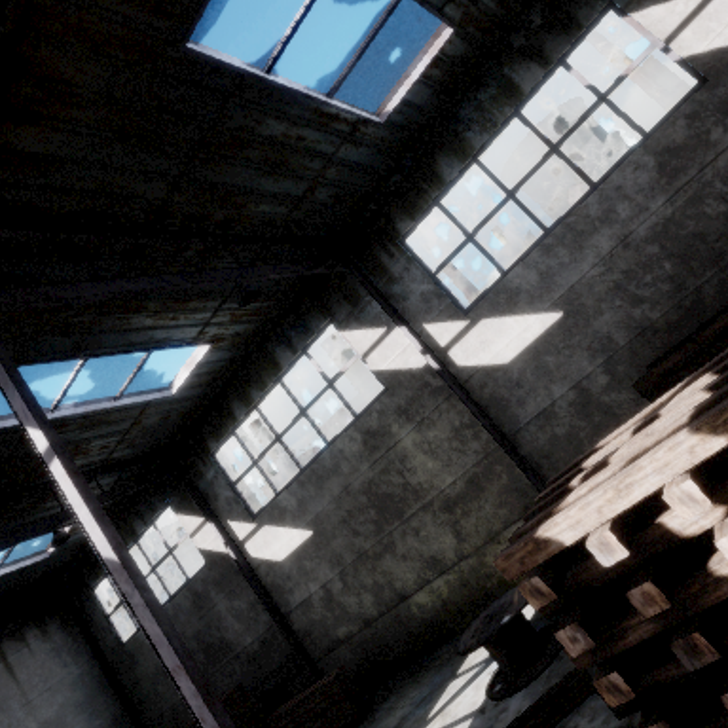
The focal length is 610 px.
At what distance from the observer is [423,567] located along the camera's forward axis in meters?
13.7

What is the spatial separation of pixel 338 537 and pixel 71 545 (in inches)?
370

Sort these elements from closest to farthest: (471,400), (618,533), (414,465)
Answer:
1. (618,533)
2. (471,400)
3. (414,465)

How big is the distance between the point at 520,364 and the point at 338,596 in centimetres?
739

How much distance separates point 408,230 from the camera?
12282 mm

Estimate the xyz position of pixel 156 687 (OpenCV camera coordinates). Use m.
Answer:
(-6.38, 9.77, 19.47)

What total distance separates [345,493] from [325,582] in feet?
8.14

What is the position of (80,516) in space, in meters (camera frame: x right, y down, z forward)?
(-2.66, 1.40, 5.79)

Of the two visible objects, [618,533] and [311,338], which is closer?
[618,533]

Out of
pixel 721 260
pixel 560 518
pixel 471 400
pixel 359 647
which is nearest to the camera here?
pixel 560 518

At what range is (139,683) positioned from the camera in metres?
19.9

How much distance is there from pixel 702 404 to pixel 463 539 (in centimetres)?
855

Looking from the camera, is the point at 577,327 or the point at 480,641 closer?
the point at 480,641

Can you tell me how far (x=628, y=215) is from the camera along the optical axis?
10173 mm

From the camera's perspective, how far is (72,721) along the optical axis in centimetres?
1912

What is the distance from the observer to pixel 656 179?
9.85 m

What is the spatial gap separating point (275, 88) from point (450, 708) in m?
9.92

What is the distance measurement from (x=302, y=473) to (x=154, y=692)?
1006cm

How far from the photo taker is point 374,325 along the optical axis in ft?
42.9

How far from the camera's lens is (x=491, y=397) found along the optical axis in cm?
1208

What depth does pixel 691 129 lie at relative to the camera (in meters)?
9.46

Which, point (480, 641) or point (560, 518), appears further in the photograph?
point (480, 641)

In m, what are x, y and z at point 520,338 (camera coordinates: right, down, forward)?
(2.95, -0.54, 11.55)
